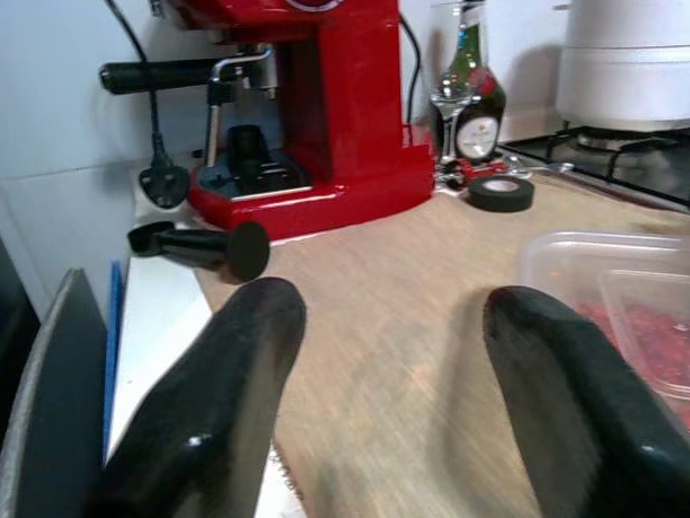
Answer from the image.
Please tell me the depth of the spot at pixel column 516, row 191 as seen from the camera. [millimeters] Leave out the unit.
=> 482
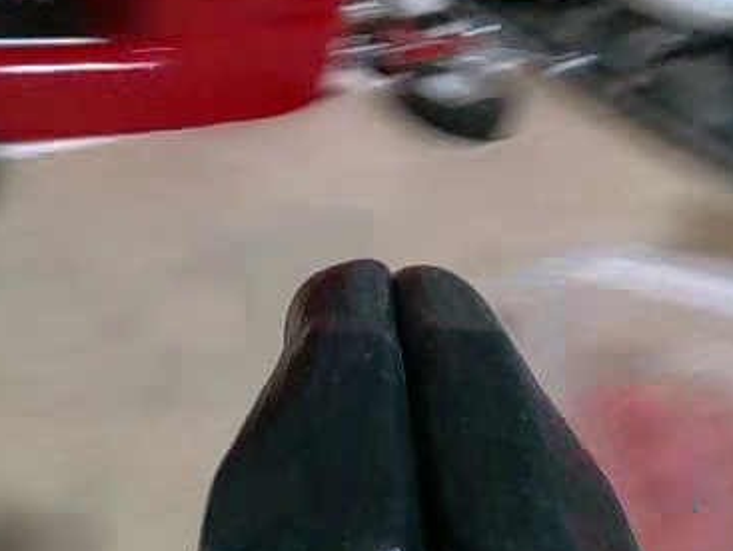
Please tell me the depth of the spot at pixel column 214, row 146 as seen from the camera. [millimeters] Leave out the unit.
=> 393
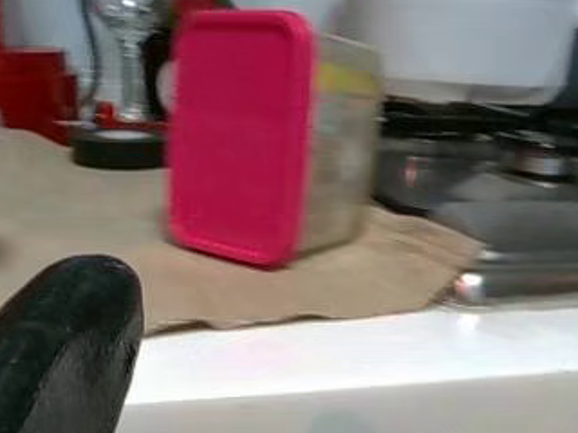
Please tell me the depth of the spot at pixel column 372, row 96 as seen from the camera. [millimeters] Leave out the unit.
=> 304
